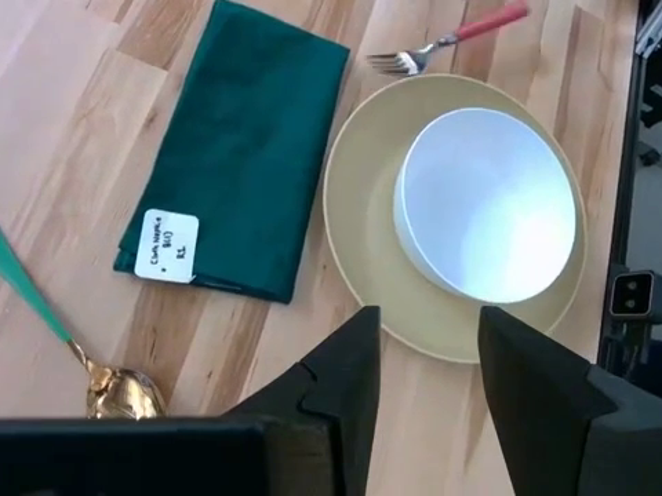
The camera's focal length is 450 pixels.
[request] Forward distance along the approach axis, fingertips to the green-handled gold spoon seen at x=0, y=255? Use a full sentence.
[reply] The approach depth from the fingertips to the green-handled gold spoon seen at x=0, y=255 is about 17.1 centimeters.
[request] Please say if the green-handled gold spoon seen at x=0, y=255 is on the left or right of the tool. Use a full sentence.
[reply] The lateral correction needed for the green-handled gold spoon seen at x=0, y=255 is to the left.
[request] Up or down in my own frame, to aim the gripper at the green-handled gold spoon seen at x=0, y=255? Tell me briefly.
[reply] It's down in the gripper's frame.
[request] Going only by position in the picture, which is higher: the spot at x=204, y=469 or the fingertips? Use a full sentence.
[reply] In the picture, the fingertips appear higher than the spot at x=204, y=469.
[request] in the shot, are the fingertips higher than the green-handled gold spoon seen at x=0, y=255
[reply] No.
